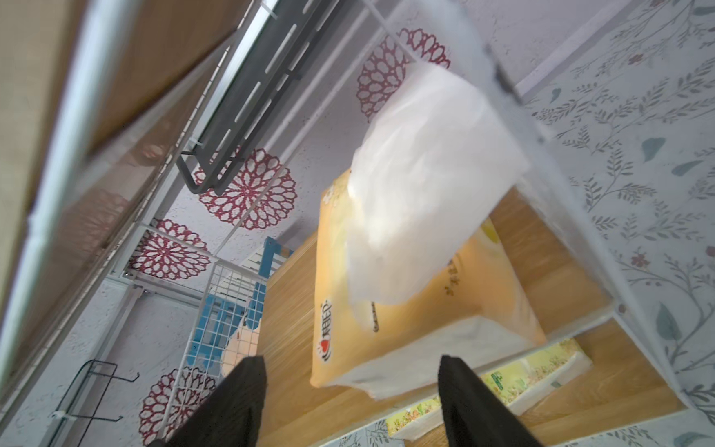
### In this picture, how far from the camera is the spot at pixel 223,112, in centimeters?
44 cm

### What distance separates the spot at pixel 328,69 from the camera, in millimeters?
469 mm

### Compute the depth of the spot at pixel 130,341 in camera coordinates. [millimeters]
613 mm

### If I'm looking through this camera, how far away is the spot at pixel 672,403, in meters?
0.24 m

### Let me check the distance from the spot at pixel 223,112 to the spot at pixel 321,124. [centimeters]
17 cm

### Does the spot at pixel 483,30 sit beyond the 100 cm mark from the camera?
nope

